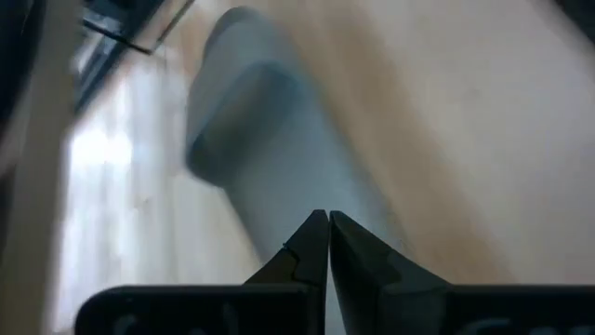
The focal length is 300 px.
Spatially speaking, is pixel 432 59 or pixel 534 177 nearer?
pixel 534 177

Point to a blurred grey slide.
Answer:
(270, 159)

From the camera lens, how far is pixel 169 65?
0.321 m

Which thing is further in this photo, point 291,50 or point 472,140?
point 291,50

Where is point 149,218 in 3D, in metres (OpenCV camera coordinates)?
(-0.149, 0.047, 0.295)

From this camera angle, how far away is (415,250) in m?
0.141

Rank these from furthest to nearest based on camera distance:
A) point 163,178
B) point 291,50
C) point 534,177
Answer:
point 163,178 > point 291,50 > point 534,177

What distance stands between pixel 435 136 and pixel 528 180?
42 mm

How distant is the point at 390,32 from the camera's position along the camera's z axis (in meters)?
0.168

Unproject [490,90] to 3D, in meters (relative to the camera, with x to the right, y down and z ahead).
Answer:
(0.085, -0.036, 0.133)

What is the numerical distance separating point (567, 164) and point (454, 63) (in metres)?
0.064

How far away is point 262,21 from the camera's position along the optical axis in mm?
236

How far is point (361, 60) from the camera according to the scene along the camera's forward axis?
0.177 meters

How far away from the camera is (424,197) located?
0.143 metres

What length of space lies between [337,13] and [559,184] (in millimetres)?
154

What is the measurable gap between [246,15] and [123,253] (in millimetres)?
269

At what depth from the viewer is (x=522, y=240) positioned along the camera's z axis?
0.385 feet

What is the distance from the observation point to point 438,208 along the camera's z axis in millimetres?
138
